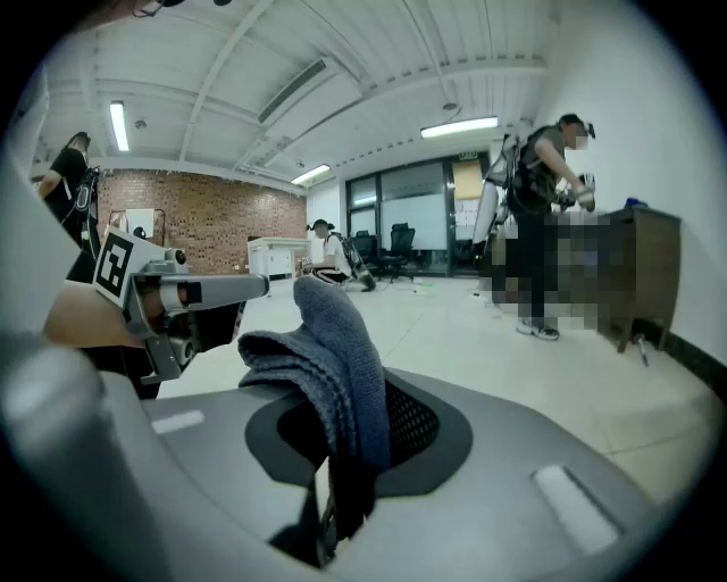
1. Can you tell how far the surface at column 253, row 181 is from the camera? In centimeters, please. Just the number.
327
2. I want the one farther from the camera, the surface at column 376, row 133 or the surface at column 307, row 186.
surface at column 307, row 186
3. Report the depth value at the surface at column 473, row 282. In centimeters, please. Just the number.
256
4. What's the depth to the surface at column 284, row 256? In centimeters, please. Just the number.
378
